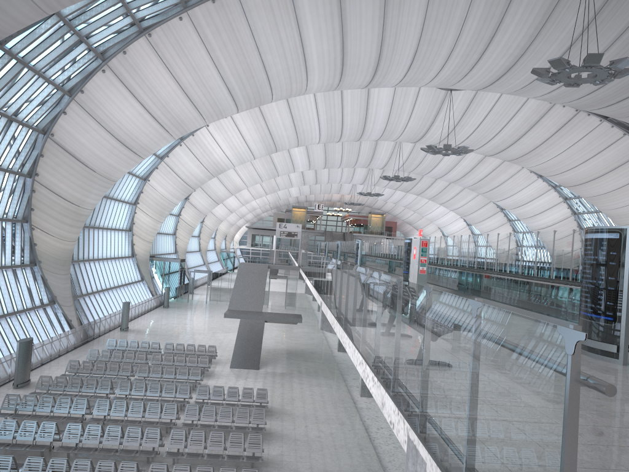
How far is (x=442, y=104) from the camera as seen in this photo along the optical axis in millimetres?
44250

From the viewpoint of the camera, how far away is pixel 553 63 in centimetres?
2195

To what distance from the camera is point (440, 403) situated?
3.41m

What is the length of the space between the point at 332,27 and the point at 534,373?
2652 centimetres

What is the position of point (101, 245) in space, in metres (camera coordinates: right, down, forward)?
(-15.30, 0.68, 39.04)

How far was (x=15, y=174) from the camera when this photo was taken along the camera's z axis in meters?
25.2

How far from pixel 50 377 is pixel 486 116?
37926 mm

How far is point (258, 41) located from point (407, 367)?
24605 millimetres

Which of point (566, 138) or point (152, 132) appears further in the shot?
point (566, 138)

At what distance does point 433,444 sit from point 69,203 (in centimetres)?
2925

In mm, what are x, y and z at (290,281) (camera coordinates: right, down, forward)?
(-2299, 4389, 52957)

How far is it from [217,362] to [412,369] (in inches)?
978

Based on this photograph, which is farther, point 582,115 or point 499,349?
point 582,115

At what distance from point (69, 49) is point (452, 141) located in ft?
117

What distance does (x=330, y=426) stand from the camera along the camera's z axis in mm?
19186

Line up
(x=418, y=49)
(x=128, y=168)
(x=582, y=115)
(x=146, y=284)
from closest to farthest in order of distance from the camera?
1. (x=418, y=49)
2. (x=128, y=168)
3. (x=582, y=115)
4. (x=146, y=284)

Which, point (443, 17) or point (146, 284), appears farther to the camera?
point (146, 284)

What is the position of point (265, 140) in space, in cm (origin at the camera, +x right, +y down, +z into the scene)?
(-419, -819, 4670)

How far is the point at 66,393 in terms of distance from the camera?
1949 cm

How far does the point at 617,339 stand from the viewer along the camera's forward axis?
7.38 metres

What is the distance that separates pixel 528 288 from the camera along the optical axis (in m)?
12.7

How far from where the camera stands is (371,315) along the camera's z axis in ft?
20.3

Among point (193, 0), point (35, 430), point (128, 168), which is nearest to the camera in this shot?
point (35, 430)
